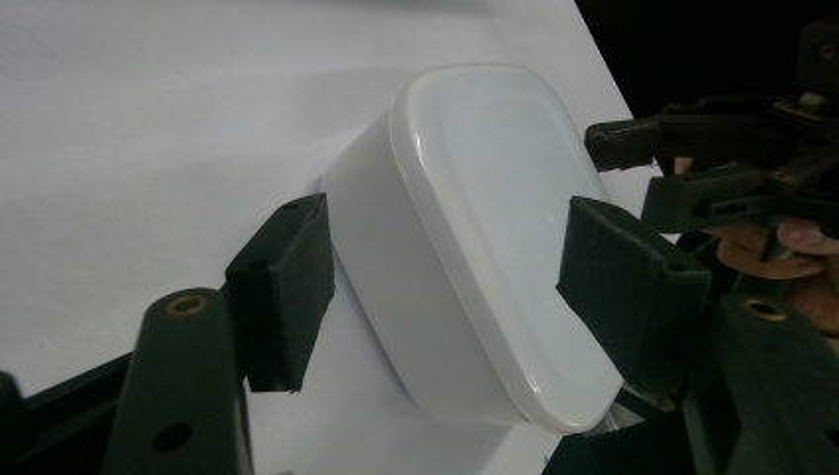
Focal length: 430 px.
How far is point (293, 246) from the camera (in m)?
0.081
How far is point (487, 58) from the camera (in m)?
0.304
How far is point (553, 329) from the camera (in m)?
0.136
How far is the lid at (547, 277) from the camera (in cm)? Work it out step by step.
Physical span ≈ 12.3 cm
Edge pixels: (447, 67), (608, 405)
Apparent span = √((608 − 447)² + (405 − 67)²) = 374 px
Depth = focal length × physical span / apparent span = 430 × 12.3 / 374 = 14.1 cm
